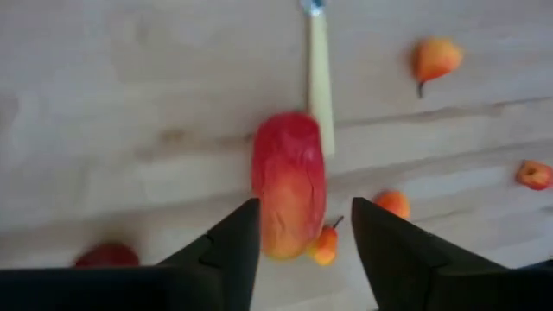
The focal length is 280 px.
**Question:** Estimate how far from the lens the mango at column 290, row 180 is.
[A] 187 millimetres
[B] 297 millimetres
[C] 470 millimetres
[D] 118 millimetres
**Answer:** [A]

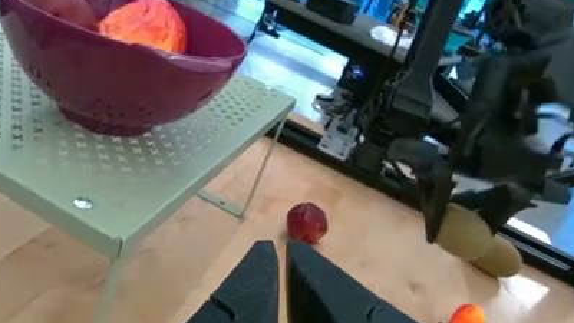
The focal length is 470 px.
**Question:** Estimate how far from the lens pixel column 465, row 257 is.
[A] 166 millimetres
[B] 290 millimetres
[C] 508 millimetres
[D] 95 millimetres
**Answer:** [C]

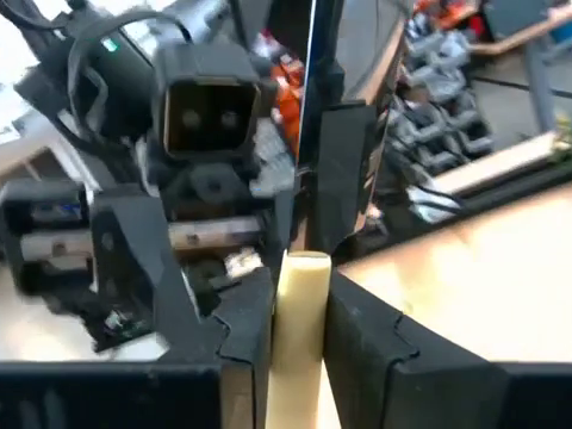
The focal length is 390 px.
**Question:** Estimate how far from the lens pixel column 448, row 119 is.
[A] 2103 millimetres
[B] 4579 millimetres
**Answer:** [A]

